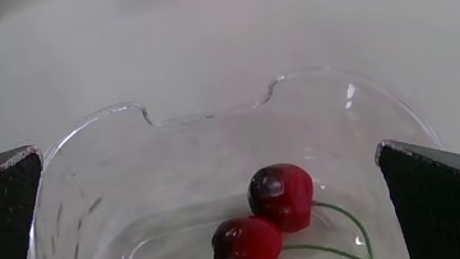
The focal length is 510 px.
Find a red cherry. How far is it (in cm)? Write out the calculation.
Pixel: (280, 190)
Edge pixels: (280, 163), (280, 229)
Span in the image = 229 - 163 = 66 px
Real span: about 2.9 cm
Depth = focal length * real span / span in the image = 510 * 2.9 / 66 = 22.4 cm
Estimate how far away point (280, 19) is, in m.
0.319
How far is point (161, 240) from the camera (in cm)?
24.1
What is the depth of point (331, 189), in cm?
24.5
